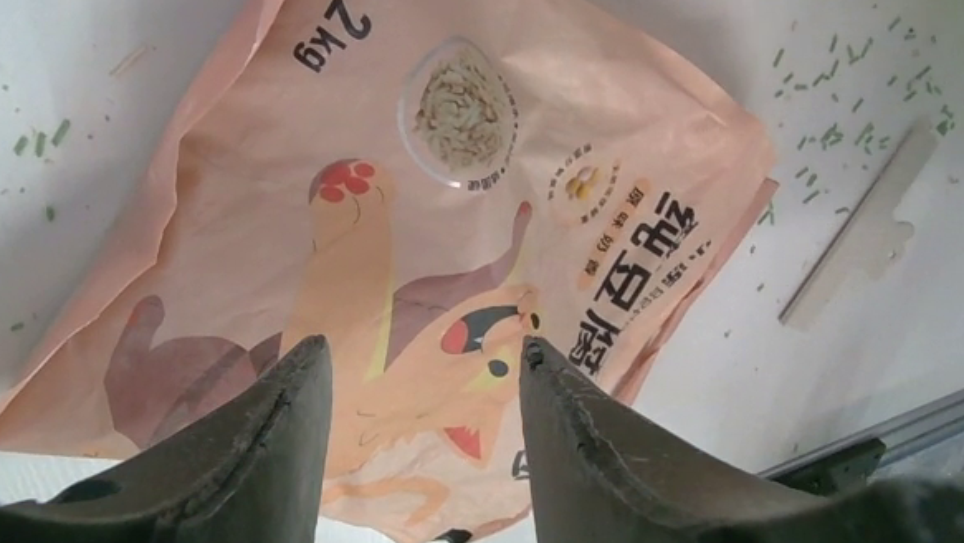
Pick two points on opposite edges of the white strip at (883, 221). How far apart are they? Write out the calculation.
Actual span ≈ 14.2 cm
Endpoints: (811, 327), (937, 144)
Span in pixels = √((937 - 811)² + (327 - 144)²) = 222 px
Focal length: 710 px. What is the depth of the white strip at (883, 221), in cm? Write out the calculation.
Depth = focal length · actual span / span in pixels = 710 · 14.2 / 222 = 45.4 cm
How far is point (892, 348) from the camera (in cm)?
58.1
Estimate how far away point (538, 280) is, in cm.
28.9
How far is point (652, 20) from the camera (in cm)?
31.9
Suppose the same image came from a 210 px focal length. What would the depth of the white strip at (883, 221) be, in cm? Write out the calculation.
Depth = focal length · actual span / span in pixels = 210 · 14.2 / 222 = 13.4 cm
